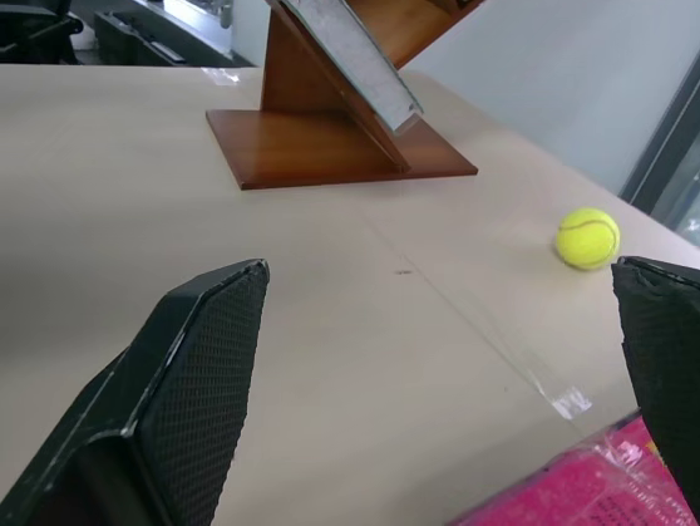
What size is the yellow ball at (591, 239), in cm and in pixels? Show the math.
True size ≈ 5.7 cm
Opposite edges: (556, 239), (619, 239)
Apparent size = 619 − 556 = 63 px
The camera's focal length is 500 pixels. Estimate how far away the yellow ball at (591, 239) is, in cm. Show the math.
Distance = focal length × true size ÷ apparent size = 500 × 5.7 ÷ 63 = 45.2 cm
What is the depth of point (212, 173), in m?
0.477
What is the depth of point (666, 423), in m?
0.080
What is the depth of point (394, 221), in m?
0.488
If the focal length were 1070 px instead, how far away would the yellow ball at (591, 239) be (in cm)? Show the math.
Distance = focal length × true size ÷ apparent size = 1070 × 5.7 ÷ 63 = 96.8 cm
